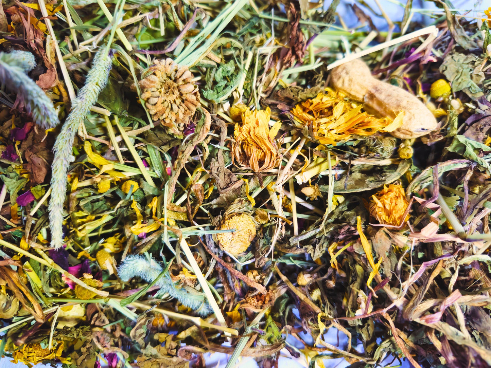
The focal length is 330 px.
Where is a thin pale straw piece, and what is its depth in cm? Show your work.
Position in the image: (187, 317)
Edges: (131, 302), (238, 333)
Size in pixels = sqrt((238 - 131)^2 + (333 - 302)^2) = 111 px
True size: about 3.6 cm
Distance = focal length * true size / size in pixels = 330 * 3.6 / 111 = 10.7 cm
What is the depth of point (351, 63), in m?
0.107
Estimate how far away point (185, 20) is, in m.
0.102
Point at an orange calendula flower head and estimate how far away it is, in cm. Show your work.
Position in the image: (338, 118)
Edges: (292, 112), (399, 126)
Size in pixels = sqrt((399 - 292)^2 + (126 - 112)^2) = 108 px
True size: about 3.2 cm
Distance = focal length * true size / size in pixels = 330 * 3.2 / 108 = 9.8 cm
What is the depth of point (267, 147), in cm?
9.7
